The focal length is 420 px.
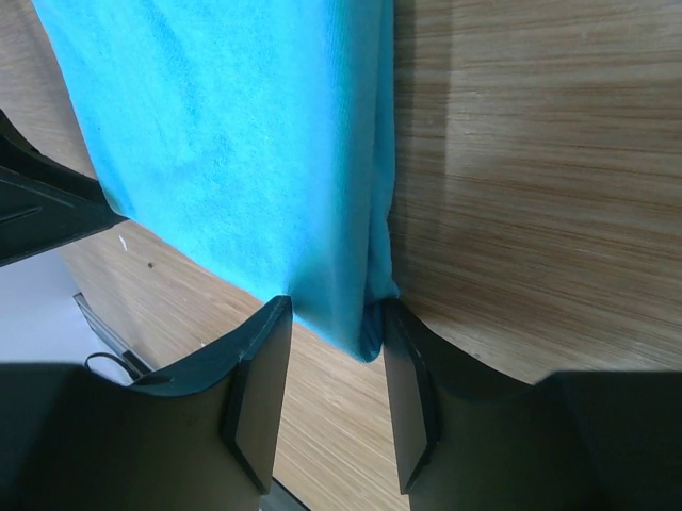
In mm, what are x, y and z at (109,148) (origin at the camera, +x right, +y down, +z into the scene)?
(-125, -57, 221)

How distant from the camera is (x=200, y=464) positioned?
0.203 ft

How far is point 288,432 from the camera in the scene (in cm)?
30.1

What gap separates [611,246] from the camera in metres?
0.092

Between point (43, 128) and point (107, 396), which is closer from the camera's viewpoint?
point (107, 396)

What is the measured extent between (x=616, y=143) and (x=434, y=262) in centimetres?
5.9

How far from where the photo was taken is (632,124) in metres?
0.079

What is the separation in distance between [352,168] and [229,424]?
0.068m

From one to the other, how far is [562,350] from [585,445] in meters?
0.092

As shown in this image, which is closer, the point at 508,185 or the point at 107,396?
the point at 107,396

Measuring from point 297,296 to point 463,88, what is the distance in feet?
0.291

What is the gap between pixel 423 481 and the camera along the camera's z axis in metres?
0.078

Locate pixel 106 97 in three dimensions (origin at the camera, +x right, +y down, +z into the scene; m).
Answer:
(-0.115, -0.077, 0.202)

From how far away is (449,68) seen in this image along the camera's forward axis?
0.097 m

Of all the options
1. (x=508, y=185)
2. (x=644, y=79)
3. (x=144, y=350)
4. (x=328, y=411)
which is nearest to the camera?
(x=644, y=79)

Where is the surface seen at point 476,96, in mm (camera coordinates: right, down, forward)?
(31, -37, 96)

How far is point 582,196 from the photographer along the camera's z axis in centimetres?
9.1

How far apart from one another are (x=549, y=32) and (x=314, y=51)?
0.167ft

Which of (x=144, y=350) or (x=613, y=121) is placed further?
(x=144, y=350)

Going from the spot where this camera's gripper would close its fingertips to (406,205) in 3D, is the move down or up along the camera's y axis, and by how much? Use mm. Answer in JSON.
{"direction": "up", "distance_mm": 33}

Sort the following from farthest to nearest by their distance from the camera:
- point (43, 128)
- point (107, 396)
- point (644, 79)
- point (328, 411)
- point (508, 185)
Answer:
point (43, 128) → point (328, 411) → point (508, 185) → point (644, 79) → point (107, 396)

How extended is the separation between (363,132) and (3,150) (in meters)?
0.272

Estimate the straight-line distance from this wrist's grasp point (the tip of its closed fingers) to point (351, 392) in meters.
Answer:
0.077

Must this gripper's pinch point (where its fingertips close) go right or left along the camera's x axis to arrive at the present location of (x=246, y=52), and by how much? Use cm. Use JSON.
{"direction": "left", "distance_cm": 2.6}

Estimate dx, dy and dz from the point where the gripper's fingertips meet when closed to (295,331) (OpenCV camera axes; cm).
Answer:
(-2.1, 2.1, 6.5)

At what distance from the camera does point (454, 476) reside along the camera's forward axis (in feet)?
0.206

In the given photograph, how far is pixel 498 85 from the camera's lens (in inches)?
3.61
